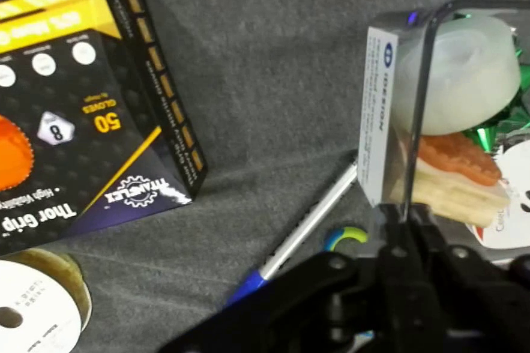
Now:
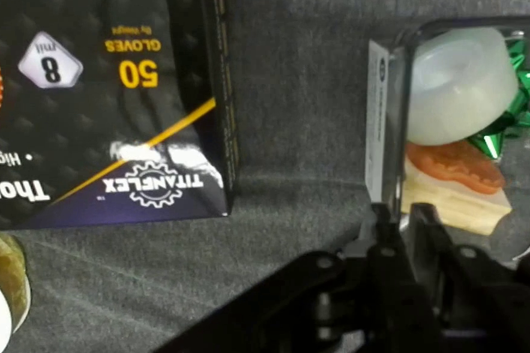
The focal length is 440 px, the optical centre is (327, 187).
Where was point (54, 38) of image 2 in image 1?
[53, 113]
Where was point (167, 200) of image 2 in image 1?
[149, 200]
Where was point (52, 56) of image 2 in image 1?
[55, 124]
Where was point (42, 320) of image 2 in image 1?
[103, 314]
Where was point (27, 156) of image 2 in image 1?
[56, 189]
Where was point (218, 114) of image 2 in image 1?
[166, 136]
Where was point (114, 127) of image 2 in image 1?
[102, 159]
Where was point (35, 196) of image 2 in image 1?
[67, 214]
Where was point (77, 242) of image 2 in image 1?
[110, 249]
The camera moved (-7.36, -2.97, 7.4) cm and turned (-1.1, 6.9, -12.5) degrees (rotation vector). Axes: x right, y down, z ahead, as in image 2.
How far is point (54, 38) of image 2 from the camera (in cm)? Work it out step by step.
In image 1: (53, 113)
Lens distortion: small
Corrected for the turn = (53, 113) rotated by (1.1, -6.9, 12.5) degrees = (-2, 29)
Shift in x = -2 - 54 = -56 px
Pixels from centre = -2 - 327 = -329 px
Depth = (focal length * move right - pixels from centre * move ahead) / shift = (440 * (-7.36) - (-329) * 7.4) / (-56) = (-3238.4 - (-2434.6)) / (-56) = -803.8 / (-56) = 14.4 cm
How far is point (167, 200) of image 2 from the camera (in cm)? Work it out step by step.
In image 1: (149, 200)
Lens distortion: small
Corrected for the turn = (149, 200) rotated by (1.1, -6.9, 12.5) degrees = (87, 145)
Shift in x = 87 - 167 = -80 px
Pixels from centre = 87 - 327 = -240 px
Depth = (focal length * move right - pixels from centre * move ahead) / shift = (440 * (-7.36) - (-240) * 7.4) / (-80) = (-3238.4 - (-1776)) / (-80) = -1462.4 / (-80) = 18.3 cm
